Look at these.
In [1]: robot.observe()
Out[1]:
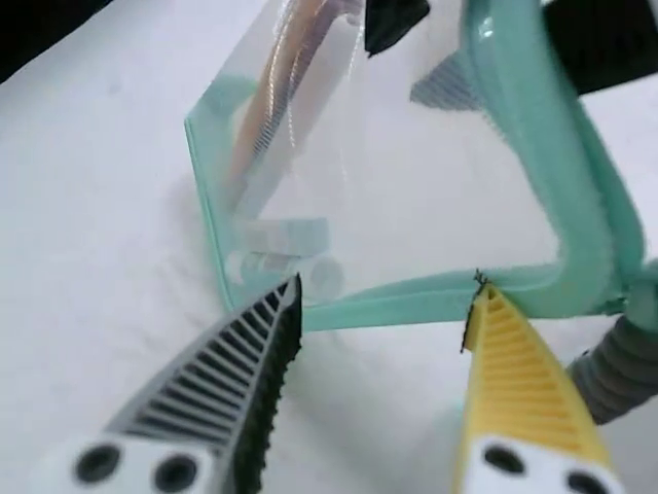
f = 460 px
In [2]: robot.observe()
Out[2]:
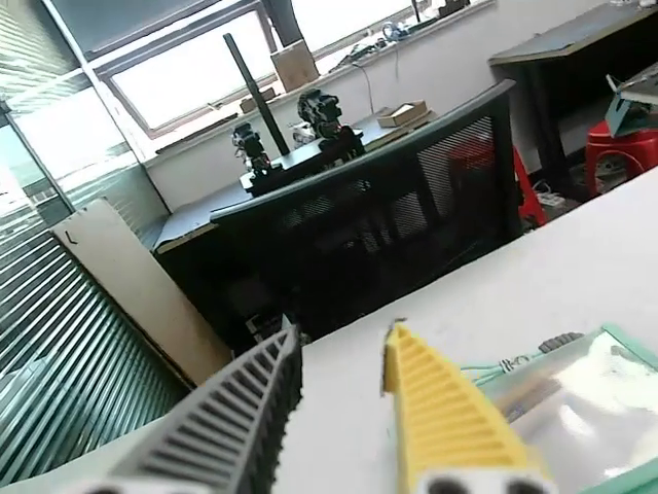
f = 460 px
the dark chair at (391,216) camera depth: 69.6 cm
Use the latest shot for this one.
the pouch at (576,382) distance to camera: 37.3 cm
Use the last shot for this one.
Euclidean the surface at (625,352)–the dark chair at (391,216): 37.5 cm
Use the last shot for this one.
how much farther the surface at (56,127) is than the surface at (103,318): 30.9 cm
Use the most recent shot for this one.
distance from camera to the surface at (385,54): 209.5 cm
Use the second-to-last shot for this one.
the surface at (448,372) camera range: 22.7 cm
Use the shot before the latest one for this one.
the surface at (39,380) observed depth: 28.5 cm
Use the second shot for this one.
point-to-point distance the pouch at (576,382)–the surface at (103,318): 101.5 cm
